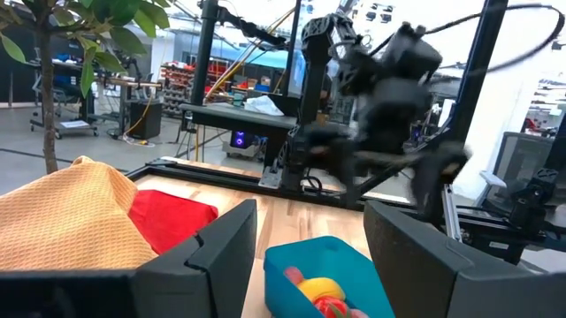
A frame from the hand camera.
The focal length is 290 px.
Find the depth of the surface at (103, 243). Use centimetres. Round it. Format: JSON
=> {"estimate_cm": 24}
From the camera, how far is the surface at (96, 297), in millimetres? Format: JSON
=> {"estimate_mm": 35}
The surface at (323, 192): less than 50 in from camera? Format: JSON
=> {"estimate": true}
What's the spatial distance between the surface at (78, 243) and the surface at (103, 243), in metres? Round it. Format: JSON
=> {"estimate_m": 0.02}
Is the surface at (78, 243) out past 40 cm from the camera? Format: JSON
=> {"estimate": false}
